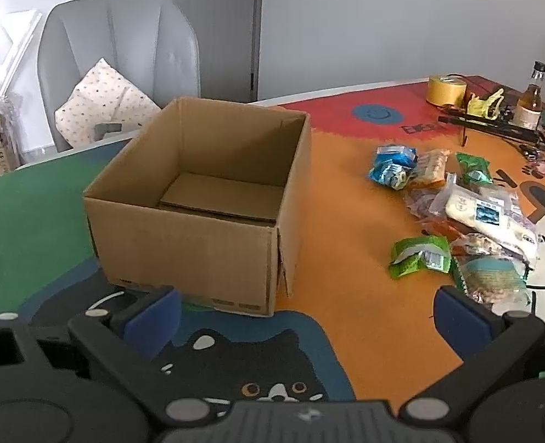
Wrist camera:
- Pixel (442, 268) nearer to the lens than pixel (16, 51)?
- yes
- camera to pixel (170, 88) distance pls
- 1.130 m
- Which is at a greater distance from the camera, pixel (185, 201) or pixel (15, 127)?
- pixel (15, 127)
- How far is pixel (16, 51) away from pixel (40, 178)?
- 1.386 m
